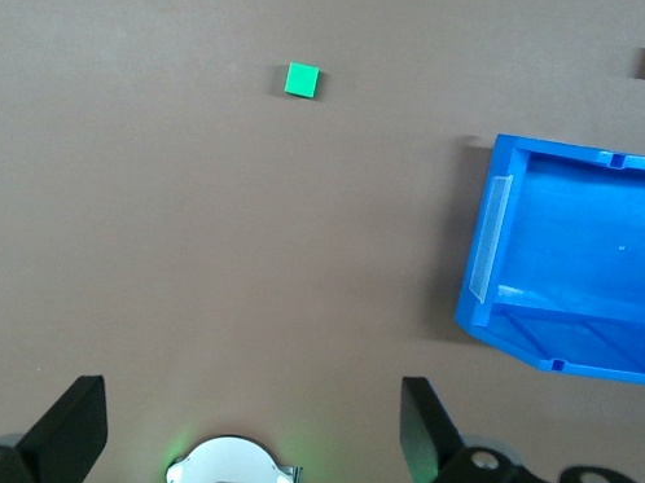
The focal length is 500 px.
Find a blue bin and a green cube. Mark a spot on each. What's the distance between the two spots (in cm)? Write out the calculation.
Blue bin: pixel (580, 282), depth ≈ 66.5 cm
Green cube: pixel (301, 84), depth ≈ 59.6 cm
Gap in the image plane ≈ 44.8 cm
Depth gap = 66.5 − 59.6 = 6.9 cm
Distance = √(gap in the image plane² + depth gap²) = √(44.8² + 6.9²) = 45.3 cm
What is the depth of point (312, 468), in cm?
74.5
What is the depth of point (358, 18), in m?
0.610
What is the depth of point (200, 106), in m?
0.639
